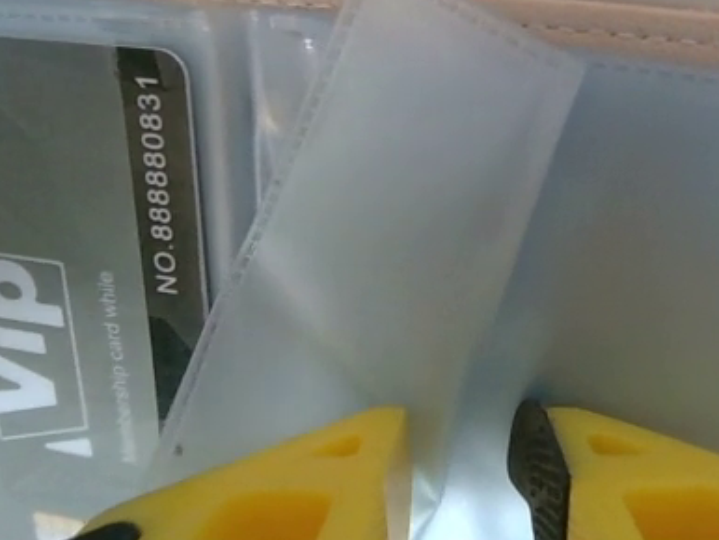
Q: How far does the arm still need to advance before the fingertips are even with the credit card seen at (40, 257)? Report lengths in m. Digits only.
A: 0.010
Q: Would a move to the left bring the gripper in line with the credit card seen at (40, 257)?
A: Yes
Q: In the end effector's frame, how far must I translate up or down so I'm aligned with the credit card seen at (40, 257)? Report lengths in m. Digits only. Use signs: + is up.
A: 0.021
